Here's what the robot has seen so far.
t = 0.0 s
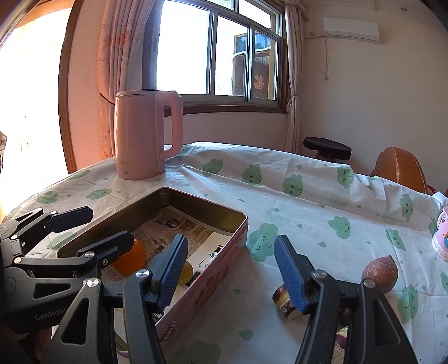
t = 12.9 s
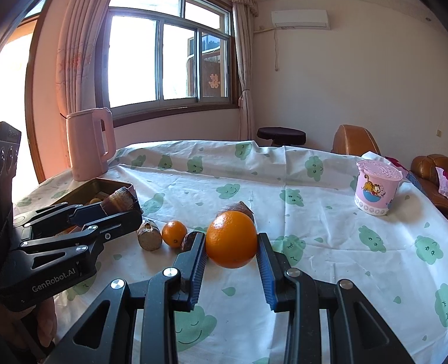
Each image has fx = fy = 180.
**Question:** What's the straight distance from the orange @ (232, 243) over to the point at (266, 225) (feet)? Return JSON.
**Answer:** {"result_ft": 0.5}

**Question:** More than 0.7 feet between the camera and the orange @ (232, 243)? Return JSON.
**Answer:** {"result": false}

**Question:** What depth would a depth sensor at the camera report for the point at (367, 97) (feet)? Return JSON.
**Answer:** {"result_ft": 5.0}

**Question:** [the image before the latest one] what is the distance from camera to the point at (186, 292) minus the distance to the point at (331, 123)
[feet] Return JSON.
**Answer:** {"result_ft": -6.1}

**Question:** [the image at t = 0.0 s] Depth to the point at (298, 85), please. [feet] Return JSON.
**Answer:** {"result_ft": 6.3}

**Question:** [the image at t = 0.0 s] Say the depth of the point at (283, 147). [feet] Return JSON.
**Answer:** {"result_ft": 7.5}

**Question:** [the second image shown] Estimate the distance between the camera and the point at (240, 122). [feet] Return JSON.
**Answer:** {"result_ft": 7.7}

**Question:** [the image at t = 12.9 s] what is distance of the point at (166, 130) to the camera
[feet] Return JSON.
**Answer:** {"result_ft": 4.9}

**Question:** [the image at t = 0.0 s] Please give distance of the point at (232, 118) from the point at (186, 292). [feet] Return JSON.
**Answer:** {"result_ft": 5.2}

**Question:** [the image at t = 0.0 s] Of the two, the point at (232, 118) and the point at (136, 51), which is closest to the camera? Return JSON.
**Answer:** {"result": "point at (136, 51)"}

